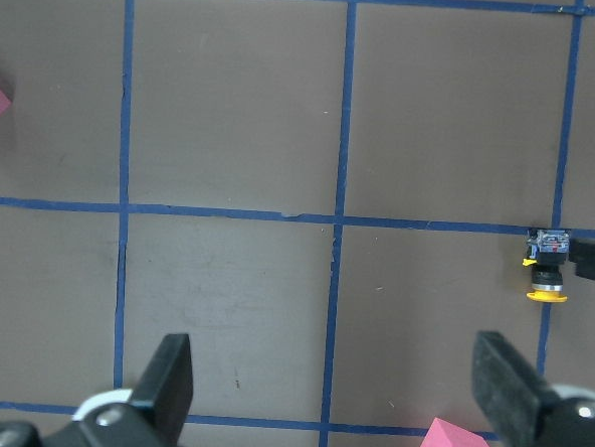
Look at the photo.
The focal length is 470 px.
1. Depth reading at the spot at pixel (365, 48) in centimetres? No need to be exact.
Close to 50 cm.
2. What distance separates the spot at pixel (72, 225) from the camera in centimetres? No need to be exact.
52 cm.
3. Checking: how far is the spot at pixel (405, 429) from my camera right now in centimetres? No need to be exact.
Estimated at 53 cm.
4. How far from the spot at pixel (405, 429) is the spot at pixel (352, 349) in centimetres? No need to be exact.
Looks like 11 cm.
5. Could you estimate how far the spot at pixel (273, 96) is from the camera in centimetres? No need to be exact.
Around 51 cm.
